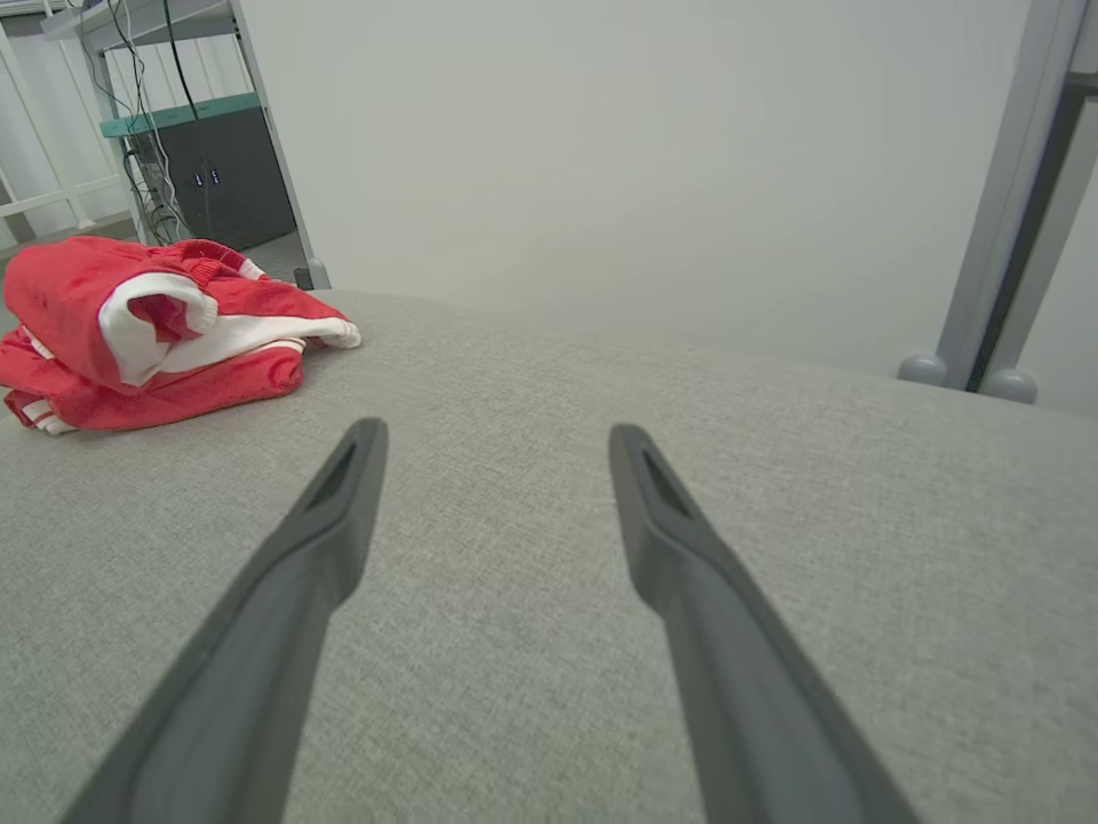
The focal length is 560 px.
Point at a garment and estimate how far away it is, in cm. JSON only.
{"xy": [140, 331], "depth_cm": 28.9}
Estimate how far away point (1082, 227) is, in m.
0.419
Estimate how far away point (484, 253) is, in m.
0.811
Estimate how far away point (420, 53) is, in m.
0.708
